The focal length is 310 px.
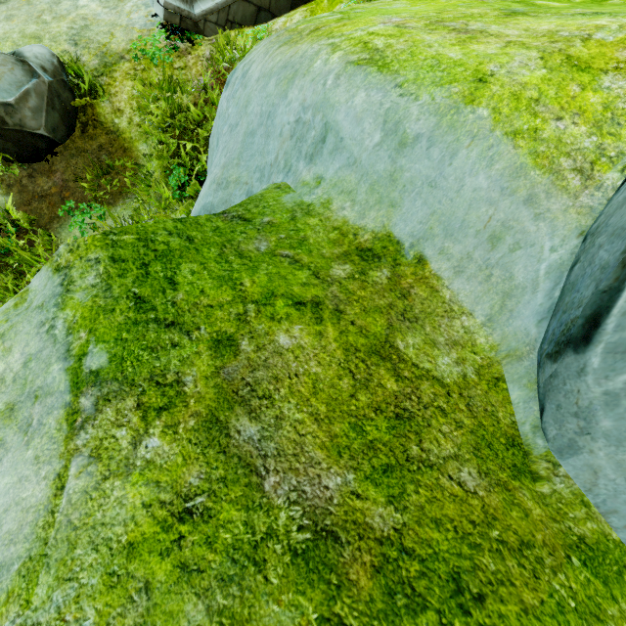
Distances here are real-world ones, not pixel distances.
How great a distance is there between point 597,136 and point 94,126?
18.1 ft

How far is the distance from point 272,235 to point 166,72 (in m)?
4.60

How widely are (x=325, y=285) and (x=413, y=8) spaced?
277cm

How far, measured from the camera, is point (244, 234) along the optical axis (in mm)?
1687

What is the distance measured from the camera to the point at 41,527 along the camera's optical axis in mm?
1060

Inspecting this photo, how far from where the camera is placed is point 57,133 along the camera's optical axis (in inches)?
154

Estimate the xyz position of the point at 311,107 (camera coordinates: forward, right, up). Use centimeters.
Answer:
(183, -1, 120)

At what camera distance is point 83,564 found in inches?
37.4

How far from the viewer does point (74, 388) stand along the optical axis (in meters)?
1.28

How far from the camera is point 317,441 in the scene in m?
1.08

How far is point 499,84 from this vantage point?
1.47m

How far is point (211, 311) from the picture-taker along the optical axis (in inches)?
54.4

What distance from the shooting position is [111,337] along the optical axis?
1346 mm

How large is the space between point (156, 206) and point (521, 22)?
13.6 ft

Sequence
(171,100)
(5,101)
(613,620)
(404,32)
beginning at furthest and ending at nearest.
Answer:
(171,100) → (5,101) → (404,32) → (613,620)

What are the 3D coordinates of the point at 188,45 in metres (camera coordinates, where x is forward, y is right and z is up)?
(4.62, -1.84, 3.95)

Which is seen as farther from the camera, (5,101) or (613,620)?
(5,101)

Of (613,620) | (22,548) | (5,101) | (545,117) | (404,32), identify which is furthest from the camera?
(5,101)

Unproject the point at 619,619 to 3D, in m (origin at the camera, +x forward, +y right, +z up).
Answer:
(0.86, 0.85, -0.85)

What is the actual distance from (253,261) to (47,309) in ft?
3.48

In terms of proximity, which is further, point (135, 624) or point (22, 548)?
point (22, 548)

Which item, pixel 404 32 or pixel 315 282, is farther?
pixel 404 32

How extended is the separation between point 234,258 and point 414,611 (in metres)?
1.45
